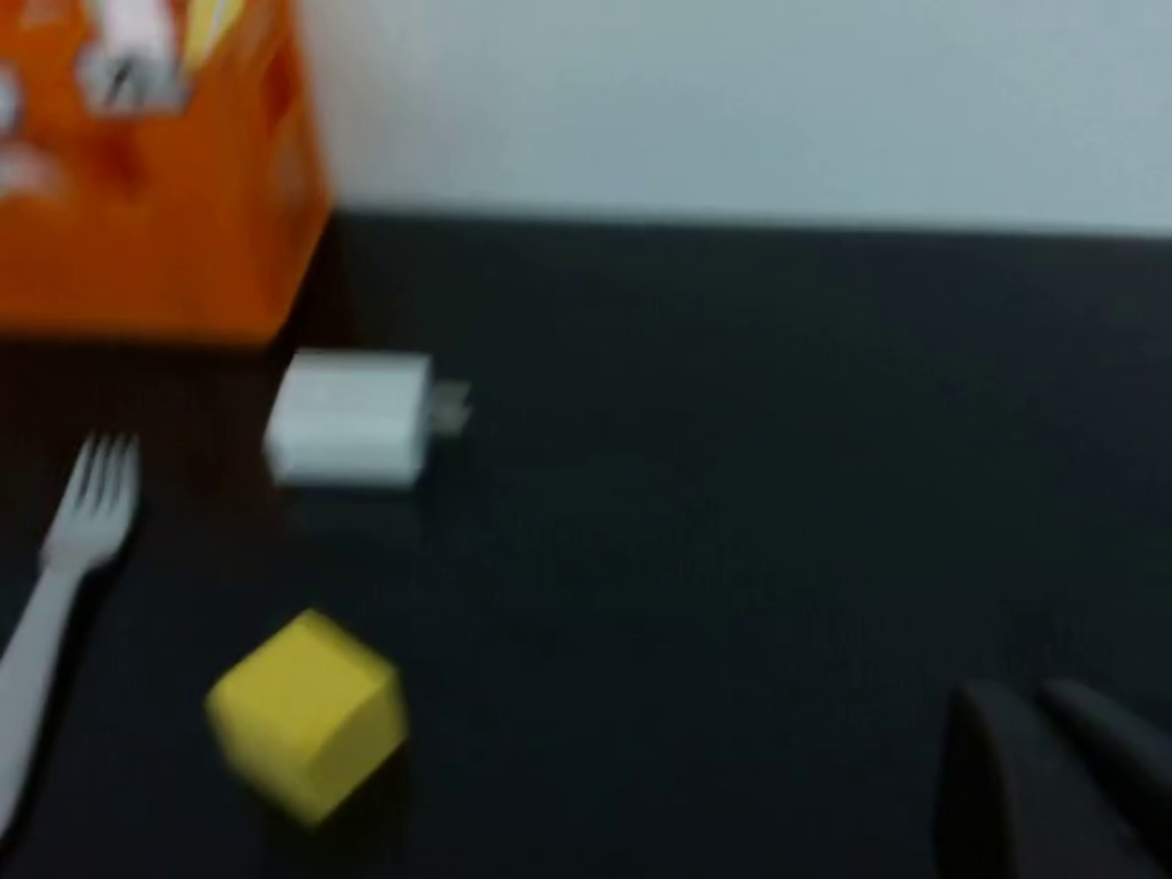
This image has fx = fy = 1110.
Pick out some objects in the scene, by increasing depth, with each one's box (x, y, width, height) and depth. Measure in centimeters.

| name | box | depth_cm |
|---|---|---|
| yellow cube | [207, 612, 200, 212] | 29.6 |
| white fork | [0, 438, 137, 403] | 39.4 |
| white power adapter | [266, 352, 203, 137] | 39.8 |
| orange box | [0, 0, 330, 344] | 43.4 |

